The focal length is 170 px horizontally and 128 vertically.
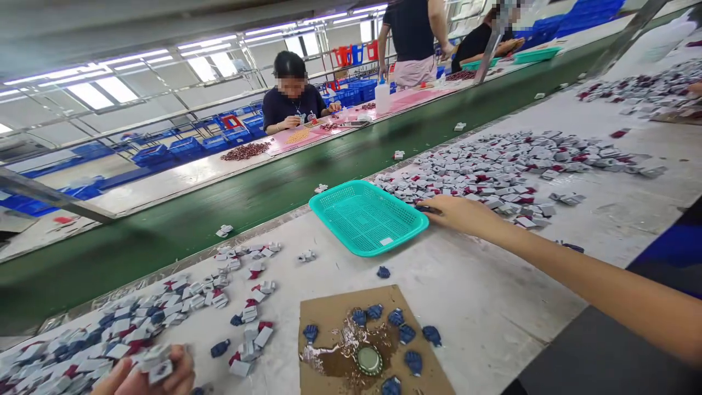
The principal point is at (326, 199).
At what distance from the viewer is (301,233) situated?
1.279 feet

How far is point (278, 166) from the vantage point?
2.391 feet

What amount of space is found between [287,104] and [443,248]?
4.102 ft

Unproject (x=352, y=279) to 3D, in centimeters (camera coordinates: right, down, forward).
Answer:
(4.4, 17.6, 28.9)

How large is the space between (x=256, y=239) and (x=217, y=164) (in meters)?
0.703

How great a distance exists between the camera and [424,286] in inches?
10.19

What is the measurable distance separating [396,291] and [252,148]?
0.977 m

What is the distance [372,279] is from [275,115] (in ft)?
4.244

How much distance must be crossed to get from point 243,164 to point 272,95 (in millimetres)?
628

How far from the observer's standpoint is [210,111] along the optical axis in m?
4.633

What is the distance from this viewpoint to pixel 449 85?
1.087 meters

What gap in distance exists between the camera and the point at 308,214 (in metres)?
0.434

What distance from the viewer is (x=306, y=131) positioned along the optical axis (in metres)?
0.970

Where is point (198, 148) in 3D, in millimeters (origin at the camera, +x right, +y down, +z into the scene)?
(-2624, -1397, 3542)

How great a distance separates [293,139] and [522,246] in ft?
3.119

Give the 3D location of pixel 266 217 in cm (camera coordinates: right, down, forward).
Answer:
(-16.7, 6.2, 47.8)

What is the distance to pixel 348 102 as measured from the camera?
143.67 inches

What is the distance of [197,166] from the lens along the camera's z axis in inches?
37.16
